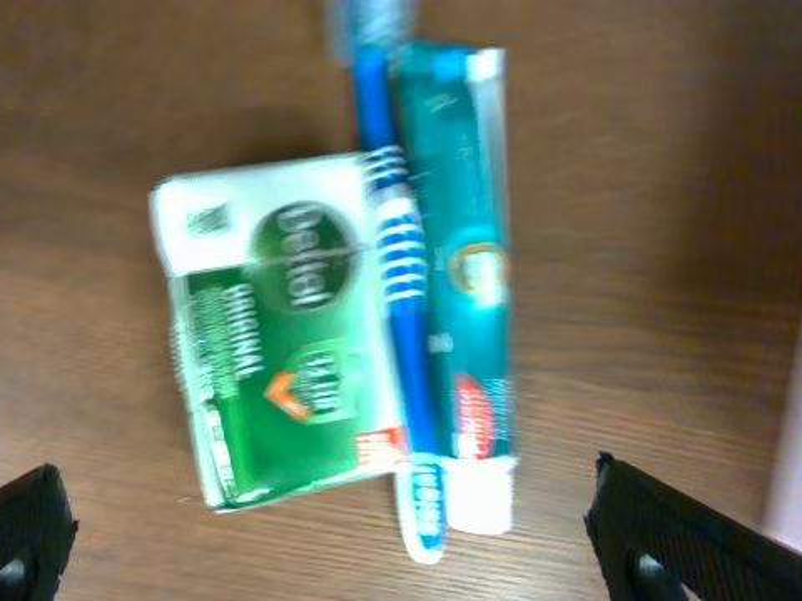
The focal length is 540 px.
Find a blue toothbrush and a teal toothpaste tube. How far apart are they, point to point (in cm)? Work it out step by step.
Blue toothbrush: pixel (398, 232), depth ~ 15.7 cm
Teal toothpaste tube: pixel (451, 75), depth ~ 16.2 cm
Difference across the image ~ 5.1 cm
Depth difference = 16.2 - 15.7 = 0.5 cm
Distance = sqrt(difference across the image**2 + depth difference**2) = sqrt(5.1**2 + 0.5**2) = 5.1 cm
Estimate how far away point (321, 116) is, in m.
0.17
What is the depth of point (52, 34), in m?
0.16
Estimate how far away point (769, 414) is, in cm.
19.1
